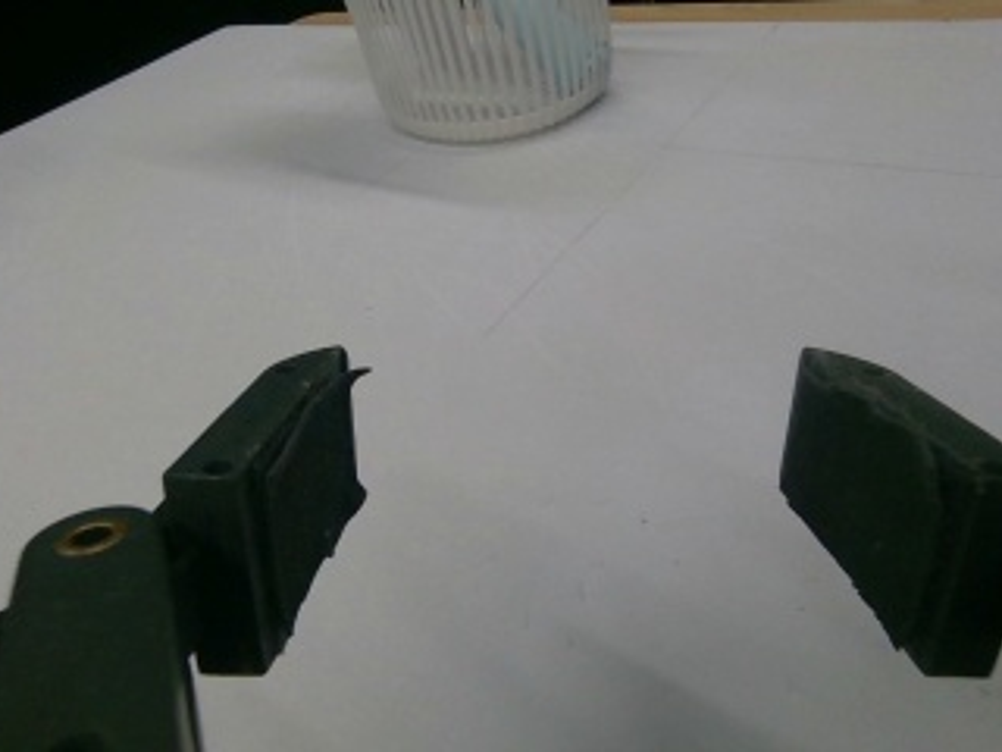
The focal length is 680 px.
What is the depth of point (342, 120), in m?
0.387
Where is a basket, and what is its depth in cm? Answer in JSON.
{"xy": [480, 64], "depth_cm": 29.4}
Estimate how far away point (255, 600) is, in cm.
7.1
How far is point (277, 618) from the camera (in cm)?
7.5
